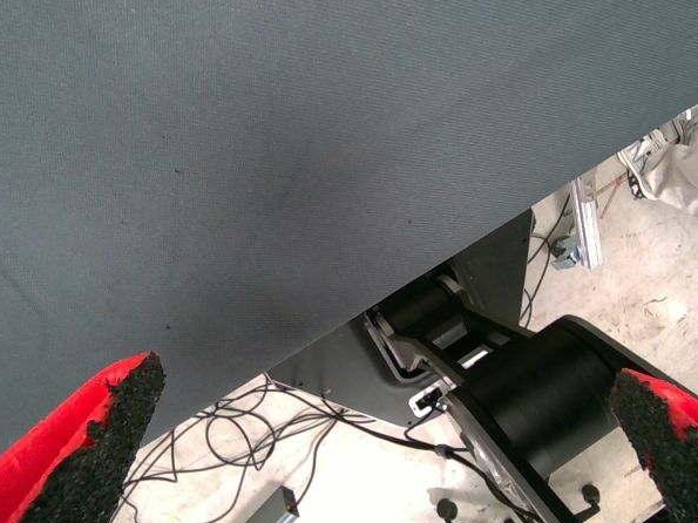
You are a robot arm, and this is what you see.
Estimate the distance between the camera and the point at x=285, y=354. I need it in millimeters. The camera is separated from the point at x=285, y=354 by 195 mm.
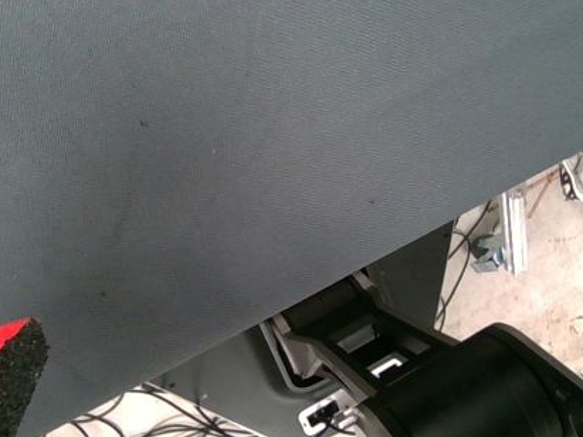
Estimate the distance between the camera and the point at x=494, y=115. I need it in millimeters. The camera is separated from the point at x=494, y=115 by 228 mm.
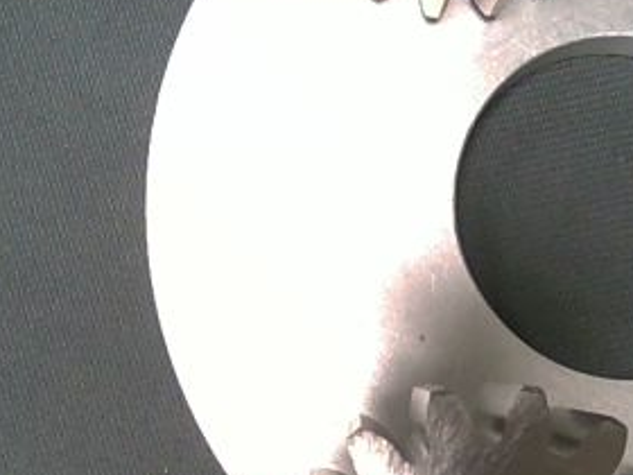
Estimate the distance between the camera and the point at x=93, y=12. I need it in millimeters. The camera is separated from the point at x=93, y=12 by 131 mm.
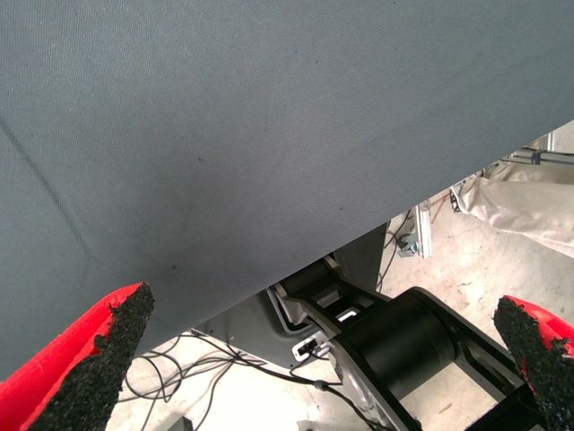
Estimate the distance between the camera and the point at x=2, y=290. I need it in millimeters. The camera is separated from the point at x=2, y=290 by 164 mm.
